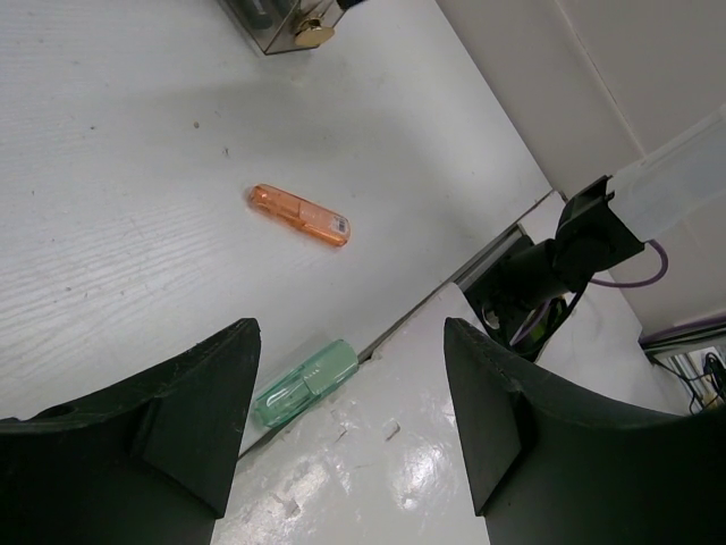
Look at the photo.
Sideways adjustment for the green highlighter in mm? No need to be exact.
29 left
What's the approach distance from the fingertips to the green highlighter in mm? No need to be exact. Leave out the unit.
49
